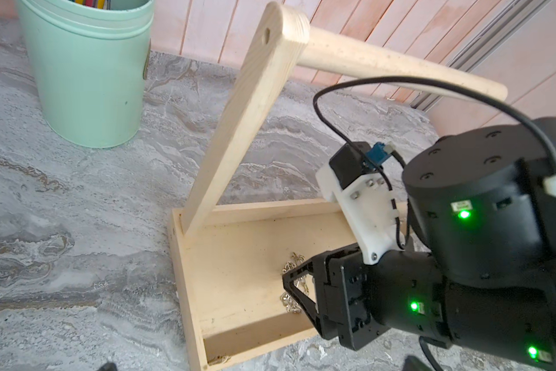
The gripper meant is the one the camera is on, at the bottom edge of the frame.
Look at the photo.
> What is the distance that the fingertips are from the pen cup near (85,73)? (Unit: inches) No need to be exact. Digits only.
11
